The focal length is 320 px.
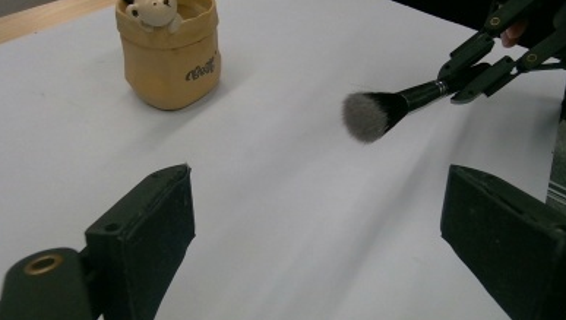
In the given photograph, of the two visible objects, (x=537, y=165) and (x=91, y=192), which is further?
(x=537, y=165)

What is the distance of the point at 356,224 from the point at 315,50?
22.7 cm

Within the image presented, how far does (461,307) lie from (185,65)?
0.262 meters

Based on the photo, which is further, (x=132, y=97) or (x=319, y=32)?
(x=319, y=32)

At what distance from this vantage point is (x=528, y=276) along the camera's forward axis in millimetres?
66

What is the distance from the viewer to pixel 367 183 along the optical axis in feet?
0.830

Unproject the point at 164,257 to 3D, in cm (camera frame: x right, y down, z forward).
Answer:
(-2.9, 2.4, 7.9)

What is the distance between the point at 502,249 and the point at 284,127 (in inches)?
8.77

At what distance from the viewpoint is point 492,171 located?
273mm

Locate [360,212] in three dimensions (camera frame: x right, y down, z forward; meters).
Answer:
(0.057, 0.039, 0.235)

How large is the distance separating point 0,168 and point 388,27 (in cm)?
43.9

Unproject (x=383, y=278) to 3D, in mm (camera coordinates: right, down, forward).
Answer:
(65, 77, 204)

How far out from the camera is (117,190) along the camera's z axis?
0.744 feet

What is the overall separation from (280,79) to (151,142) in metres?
0.143

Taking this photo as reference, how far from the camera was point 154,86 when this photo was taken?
0.860 feet

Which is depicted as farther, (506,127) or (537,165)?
(506,127)

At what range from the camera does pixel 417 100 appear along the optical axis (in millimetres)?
170

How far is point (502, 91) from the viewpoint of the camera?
35.2 centimetres

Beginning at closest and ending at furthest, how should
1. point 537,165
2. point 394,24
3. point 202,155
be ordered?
point 202,155 < point 537,165 < point 394,24

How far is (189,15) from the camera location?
0.288 m

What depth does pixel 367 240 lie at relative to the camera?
221 millimetres

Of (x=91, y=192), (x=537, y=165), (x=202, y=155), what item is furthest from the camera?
(x=537, y=165)

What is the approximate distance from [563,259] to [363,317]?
148 mm
